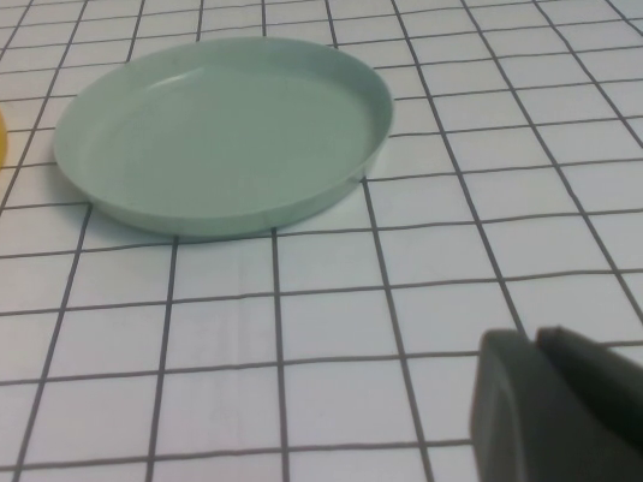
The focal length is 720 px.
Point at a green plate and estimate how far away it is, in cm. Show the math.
Position in the image: (224, 128)
Opposite edges: (54, 153), (392, 122)
Size in the image = √((392 - 54)² + (153 - 122)²) = 339 px
Real size ≈ 18.3 cm
Distance = focal length · real size / size in the image = 720 · 18.3 / 339 = 38.9 cm
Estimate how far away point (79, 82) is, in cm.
50.3
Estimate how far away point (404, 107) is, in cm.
43.8
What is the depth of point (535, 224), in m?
0.344
